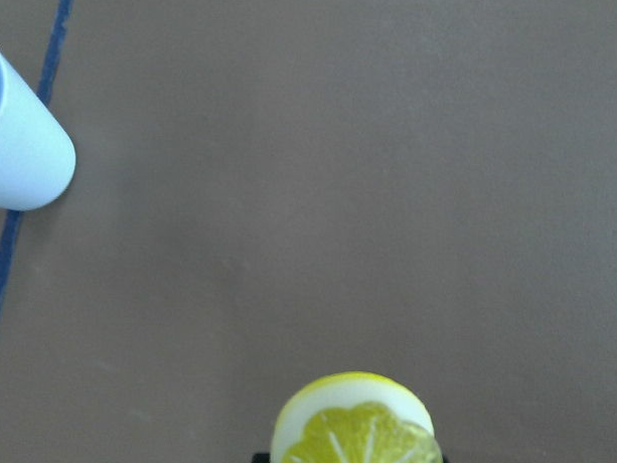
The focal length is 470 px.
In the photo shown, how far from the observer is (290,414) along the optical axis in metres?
0.12

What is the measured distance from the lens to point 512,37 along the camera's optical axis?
0.30m

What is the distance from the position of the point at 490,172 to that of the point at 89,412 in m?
0.27

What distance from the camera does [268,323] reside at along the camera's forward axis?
261 mm

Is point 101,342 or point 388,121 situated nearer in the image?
point 101,342

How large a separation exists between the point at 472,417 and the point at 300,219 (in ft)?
0.47

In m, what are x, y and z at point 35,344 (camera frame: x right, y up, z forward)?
(-0.153, -0.064, 0.262)

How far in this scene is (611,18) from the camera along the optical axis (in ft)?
0.97

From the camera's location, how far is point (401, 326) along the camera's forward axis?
0.26m

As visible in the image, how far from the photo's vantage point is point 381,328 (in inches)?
10.20

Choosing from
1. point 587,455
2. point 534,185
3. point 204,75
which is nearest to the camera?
point 587,455

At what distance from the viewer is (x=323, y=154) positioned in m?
0.28

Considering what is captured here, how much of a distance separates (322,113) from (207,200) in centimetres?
8.9

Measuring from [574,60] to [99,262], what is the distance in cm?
31.6

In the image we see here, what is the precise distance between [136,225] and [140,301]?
4.5cm

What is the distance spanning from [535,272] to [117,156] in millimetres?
257

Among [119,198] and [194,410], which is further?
[119,198]

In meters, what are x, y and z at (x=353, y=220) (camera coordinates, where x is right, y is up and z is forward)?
(0.027, 0.006, 0.273)

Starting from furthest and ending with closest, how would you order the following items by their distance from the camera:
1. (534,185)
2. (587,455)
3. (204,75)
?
(204,75) → (534,185) → (587,455)

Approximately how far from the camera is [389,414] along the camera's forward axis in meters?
0.11

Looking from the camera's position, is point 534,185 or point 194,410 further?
point 534,185

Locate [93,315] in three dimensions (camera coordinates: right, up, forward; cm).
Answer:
(-12.2, -4.8, 26.5)

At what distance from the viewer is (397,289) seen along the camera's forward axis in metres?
0.26
